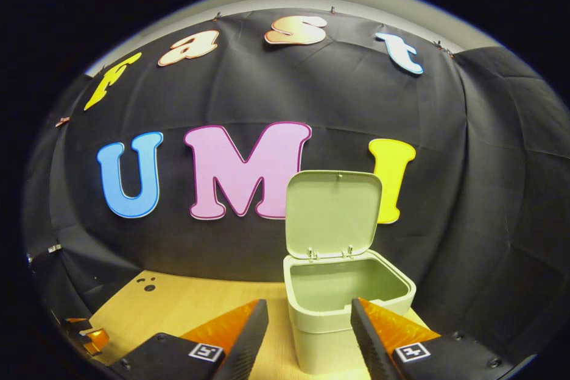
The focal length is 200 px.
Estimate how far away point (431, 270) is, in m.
0.678
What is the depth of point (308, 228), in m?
0.374
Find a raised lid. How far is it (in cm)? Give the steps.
Position in the image: (333, 214)
Opposite edges: (285, 214), (378, 214)
Span in pixels = 378 − 285 = 93 px
Real span ≈ 18.7 cm
Depth = focal length × real span ÷ span in pixels = 200 × 18.7 ÷ 93 = 40.2 cm
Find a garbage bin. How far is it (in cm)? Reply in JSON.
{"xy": [339, 323], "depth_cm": 21.4}
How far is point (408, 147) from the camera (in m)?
0.502
